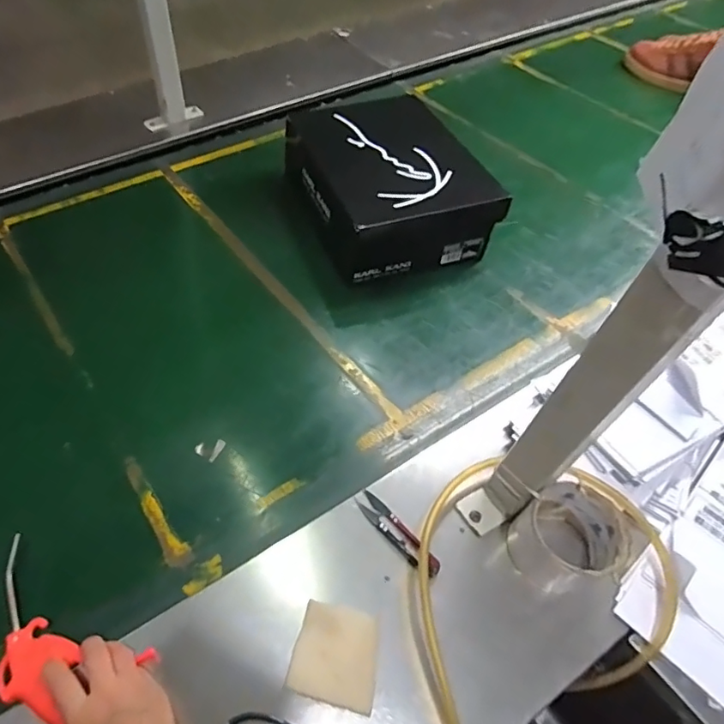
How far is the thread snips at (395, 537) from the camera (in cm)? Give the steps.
Opposite edges: (355, 496), (434, 576)
Physical span ~ 11.3 cm
Apparent span = sqrt((434 - 355)**2 + (576 - 496)**2) = 112 px
Focal length ~ 520 px
Depth = focal length * physical span / apparent span = 520 * 11.3 / 112 = 52.5 cm
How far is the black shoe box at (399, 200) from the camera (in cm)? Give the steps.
Opposite edges: (298, 193), (509, 193)
Physical span ~ 33.8 cm
Apparent span = 509 - 298 = 211 px
Depth = focal length * physical span / apparent span = 520 * 33.8 / 211 = 83.3 cm
